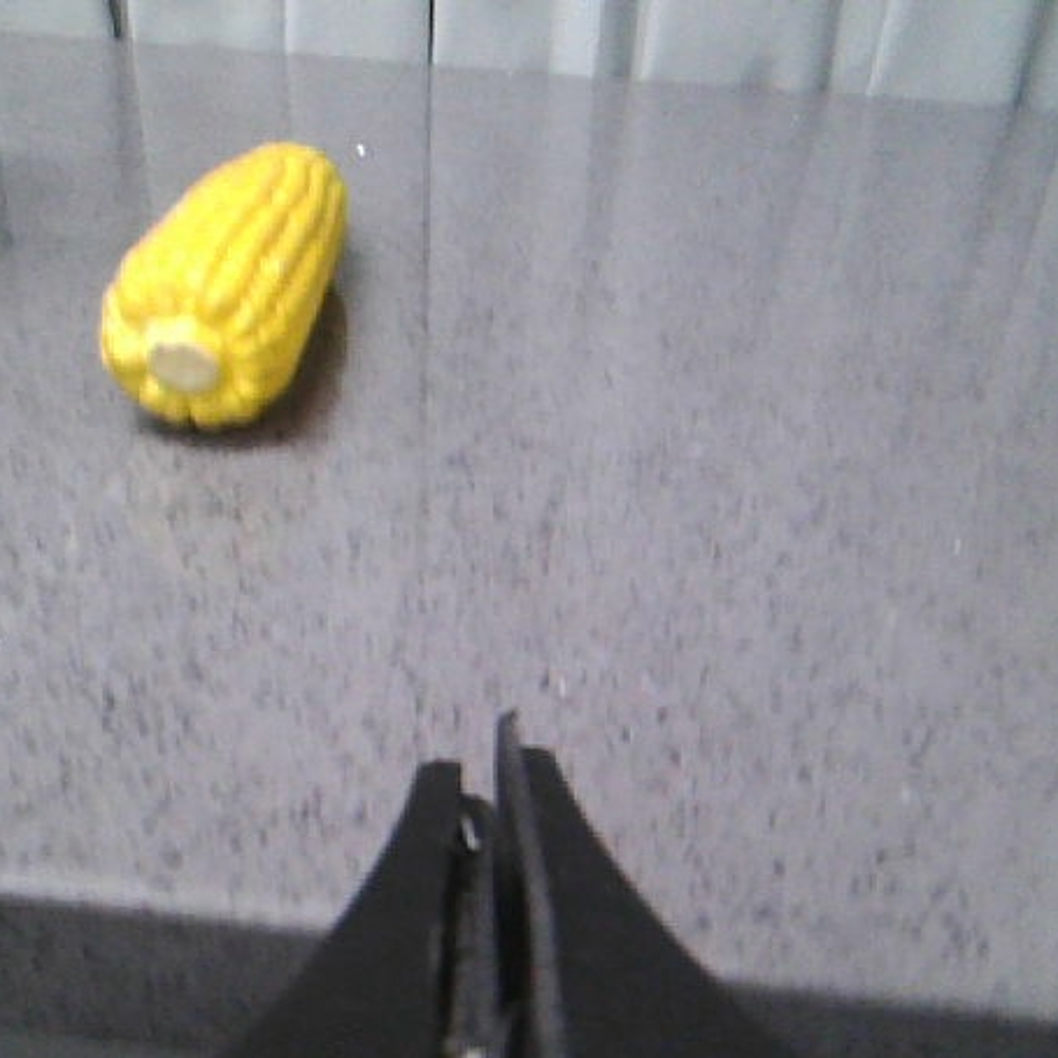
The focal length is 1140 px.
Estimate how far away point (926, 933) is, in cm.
18.4
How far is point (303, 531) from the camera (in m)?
0.269
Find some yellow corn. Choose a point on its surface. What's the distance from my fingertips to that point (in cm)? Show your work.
Where the fingertips would meet: pixel (496, 845), depth: about 11.7 cm
Yellow corn: pixel (212, 301), depth: about 28.2 cm
Ahead = object depth - fingertip depth = 28.2 - 11.7 = 16.5 cm
Right of the fingertips: about -6.5 cm
Down from the fingertips: about -8.8 cm
Straight-line distance = sqrt(ahead^2 + right^2 + down^2) = sqrt(16.5^2 + (-6.5)^2 + (-8.8)^2) = 19.8 cm
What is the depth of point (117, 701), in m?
0.218
